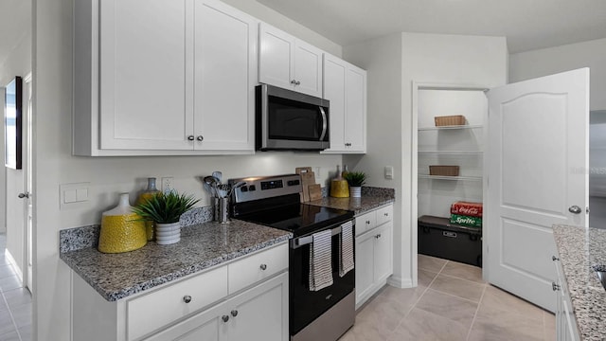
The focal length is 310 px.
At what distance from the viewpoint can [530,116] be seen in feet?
8.89

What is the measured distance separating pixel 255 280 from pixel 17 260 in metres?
3.52

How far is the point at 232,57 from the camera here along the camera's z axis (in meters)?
1.79

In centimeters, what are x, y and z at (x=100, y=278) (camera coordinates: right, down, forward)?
(-74, 40, 112)

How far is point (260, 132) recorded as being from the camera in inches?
76.6

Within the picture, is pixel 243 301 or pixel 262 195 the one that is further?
pixel 262 195

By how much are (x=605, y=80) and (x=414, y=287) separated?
283 cm

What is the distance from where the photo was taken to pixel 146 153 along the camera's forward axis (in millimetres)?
1438

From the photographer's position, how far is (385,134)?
310 centimetres

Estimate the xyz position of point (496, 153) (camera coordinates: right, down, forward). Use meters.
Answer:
(1.89, -0.16, 2.98)

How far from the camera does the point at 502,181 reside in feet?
9.66

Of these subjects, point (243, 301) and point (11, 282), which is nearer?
point (243, 301)

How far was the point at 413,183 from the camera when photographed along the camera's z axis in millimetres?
3070

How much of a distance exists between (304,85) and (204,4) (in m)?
0.91

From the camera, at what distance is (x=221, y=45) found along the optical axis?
1734mm

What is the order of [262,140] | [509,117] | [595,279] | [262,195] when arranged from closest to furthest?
[595,279]
[262,140]
[262,195]
[509,117]

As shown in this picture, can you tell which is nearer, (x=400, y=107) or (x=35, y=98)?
(x=35, y=98)

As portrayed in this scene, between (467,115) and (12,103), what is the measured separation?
5.55m

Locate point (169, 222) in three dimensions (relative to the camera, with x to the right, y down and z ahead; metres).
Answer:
(-0.65, 0.25, 1.50)

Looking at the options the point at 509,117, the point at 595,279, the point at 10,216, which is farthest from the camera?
the point at 10,216

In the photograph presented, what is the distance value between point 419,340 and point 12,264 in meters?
4.46

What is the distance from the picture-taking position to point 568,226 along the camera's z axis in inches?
69.4

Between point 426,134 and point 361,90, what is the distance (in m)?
1.67
